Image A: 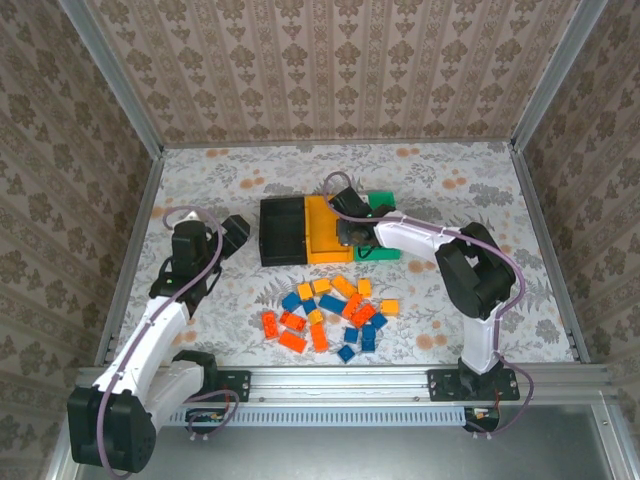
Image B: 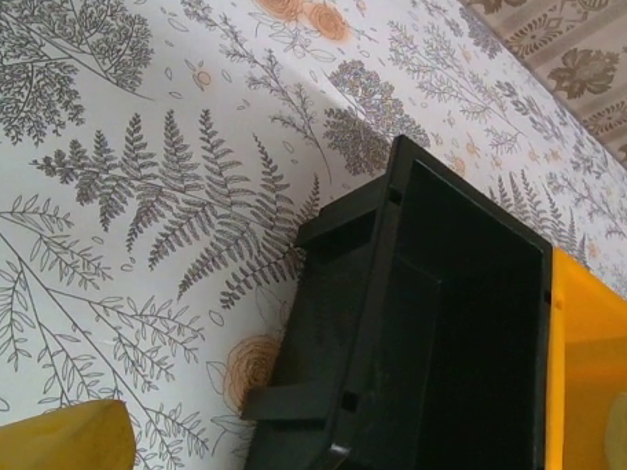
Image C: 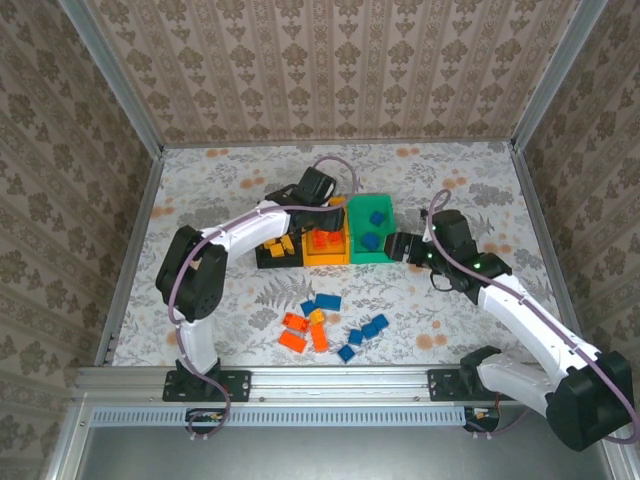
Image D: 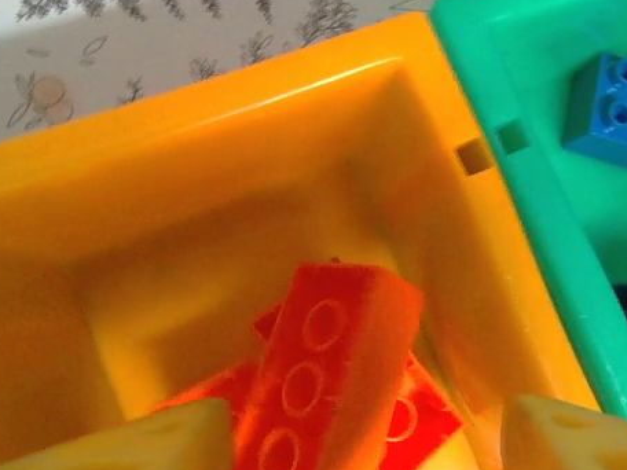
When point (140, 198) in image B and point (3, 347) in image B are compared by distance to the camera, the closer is point (3, 347) in image B.
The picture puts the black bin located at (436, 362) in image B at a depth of 30.4 cm.
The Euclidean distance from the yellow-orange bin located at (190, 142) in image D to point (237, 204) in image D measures 6.8 cm.
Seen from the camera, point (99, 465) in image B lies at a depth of 8.7 cm.
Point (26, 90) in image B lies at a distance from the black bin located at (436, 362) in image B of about 24.6 cm.
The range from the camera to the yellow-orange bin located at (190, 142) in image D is 11.0 cm.
